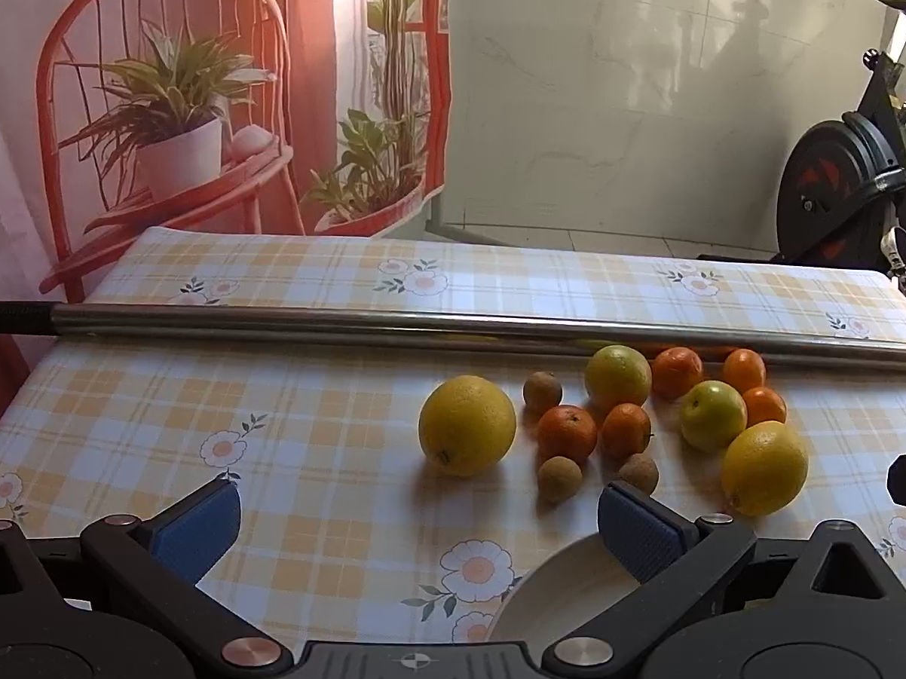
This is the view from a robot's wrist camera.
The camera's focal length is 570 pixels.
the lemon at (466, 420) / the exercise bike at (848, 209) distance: 1194mm
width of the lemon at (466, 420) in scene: 58mm
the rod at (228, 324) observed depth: 417mm
